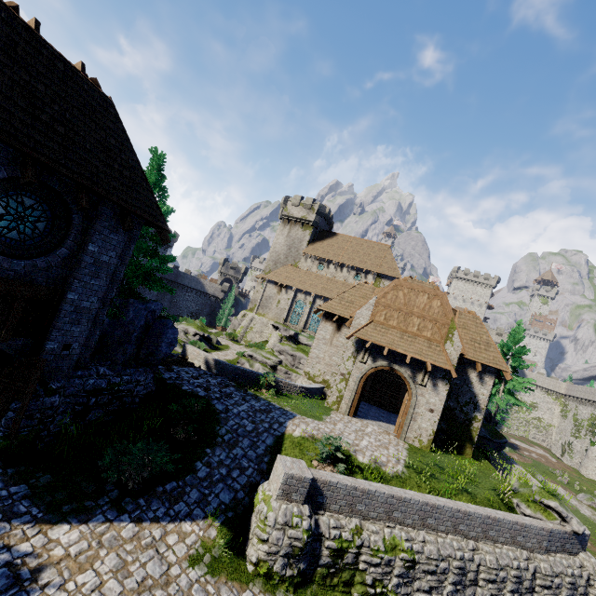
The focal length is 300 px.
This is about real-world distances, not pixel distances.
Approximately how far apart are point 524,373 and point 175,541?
88477 millimetres

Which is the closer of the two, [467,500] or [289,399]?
[467,500]

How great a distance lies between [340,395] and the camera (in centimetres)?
1873

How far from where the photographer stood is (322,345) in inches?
895

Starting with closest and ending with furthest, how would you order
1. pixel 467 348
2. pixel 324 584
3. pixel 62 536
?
1. pixel 62 536
2. pixel 324 584
3. pixel 467 348

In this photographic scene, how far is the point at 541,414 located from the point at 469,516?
266 ft

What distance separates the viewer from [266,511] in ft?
28.7

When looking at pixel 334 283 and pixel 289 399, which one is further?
pixel 334 283

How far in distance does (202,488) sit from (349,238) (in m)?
43.5

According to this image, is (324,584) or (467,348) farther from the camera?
(467,348)

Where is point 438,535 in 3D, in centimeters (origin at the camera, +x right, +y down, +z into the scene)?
(510, 866, 1085)

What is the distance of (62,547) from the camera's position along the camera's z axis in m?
6.49

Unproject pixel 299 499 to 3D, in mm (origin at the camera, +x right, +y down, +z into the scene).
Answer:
(43, 6226, 9203)

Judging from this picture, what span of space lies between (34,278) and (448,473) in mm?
18297

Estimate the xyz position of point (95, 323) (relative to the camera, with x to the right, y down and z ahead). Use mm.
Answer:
(-6542, 827, 9625)

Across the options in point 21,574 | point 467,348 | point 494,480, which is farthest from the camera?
point 467,348

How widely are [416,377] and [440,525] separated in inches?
309

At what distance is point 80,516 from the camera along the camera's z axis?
285 inches

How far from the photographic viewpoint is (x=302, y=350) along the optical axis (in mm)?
29000

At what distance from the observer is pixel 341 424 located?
16.3 metres

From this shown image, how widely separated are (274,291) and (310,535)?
36.9 m

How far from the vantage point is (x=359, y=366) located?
18734 mm

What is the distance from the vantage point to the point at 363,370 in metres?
18.4
